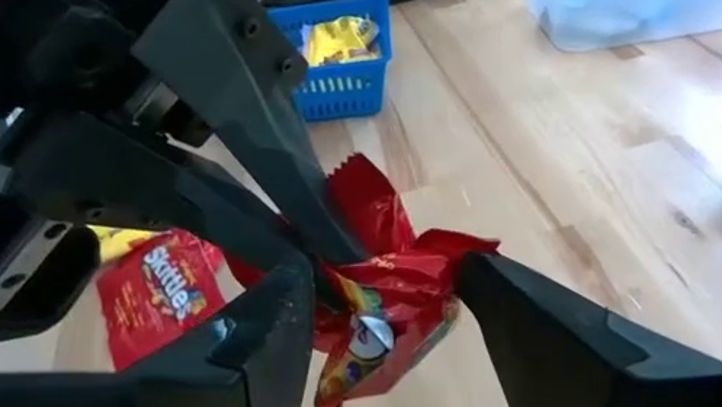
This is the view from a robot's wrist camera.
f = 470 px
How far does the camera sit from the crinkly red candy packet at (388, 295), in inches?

4.2

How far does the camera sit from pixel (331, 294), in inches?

4.4

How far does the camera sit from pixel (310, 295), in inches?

3.5

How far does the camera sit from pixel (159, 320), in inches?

11.0

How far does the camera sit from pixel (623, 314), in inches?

9.7

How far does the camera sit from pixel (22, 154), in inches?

4.5

